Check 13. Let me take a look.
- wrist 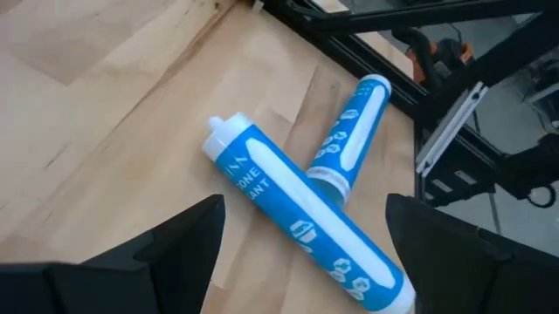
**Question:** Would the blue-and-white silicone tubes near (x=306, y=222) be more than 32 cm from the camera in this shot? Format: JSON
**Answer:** {"value": false}

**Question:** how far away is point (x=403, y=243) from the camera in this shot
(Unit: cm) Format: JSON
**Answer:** {"value_cm": 9.4}

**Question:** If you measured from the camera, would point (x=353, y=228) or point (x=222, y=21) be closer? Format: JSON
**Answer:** {"value": "point (x=353, y=228)"}

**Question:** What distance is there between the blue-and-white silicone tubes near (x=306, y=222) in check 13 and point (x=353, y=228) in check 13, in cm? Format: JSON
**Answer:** {"value_cm": 4.3}

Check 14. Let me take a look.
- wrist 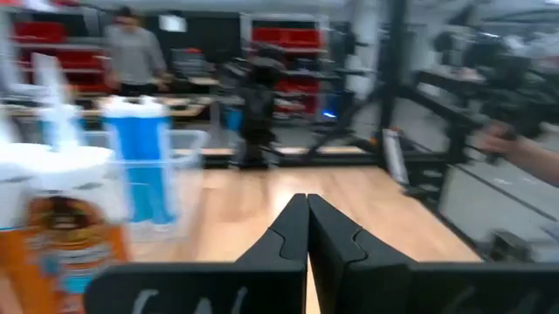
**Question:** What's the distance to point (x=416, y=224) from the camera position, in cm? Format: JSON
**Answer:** {"value_cm": 53.1}

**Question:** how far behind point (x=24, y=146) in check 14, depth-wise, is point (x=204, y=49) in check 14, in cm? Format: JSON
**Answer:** {"value_cm": 405.4}

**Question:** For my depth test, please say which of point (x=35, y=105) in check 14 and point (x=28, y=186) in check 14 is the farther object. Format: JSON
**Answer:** {"value": "point (x=35, y=105) in check 14"}

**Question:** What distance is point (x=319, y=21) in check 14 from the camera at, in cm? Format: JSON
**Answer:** {"value_cm": 424.1}

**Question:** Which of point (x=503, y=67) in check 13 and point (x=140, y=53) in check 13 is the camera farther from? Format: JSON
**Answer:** {"value": "point (x=503, y=67) in check 13"}

